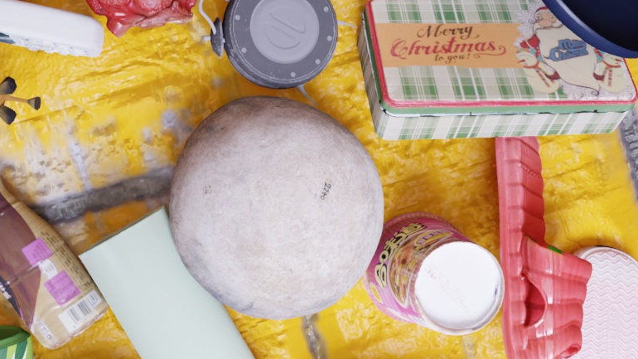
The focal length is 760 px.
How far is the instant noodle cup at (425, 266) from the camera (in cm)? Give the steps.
Opposite edges: (375, 252), (501, 304)
Physical size ≈ 10.9 cm
Apparent size = √((501 − 375)² + (304 − 252)²) = 136 px
Distance from the camera = focal length × physical size / apparent size = 760 × 10.9 / 136 = 60.9 cm
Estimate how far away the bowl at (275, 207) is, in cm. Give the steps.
Opposite edges: (275, 97), (275, 320)
Physical size ≈ 16.8 cm
Apparent size = 320 − 97 = 223 px
Distance from the camera = focal length × physical size / apparent size = 760 × 16.8 / 223 = 57.3 cm
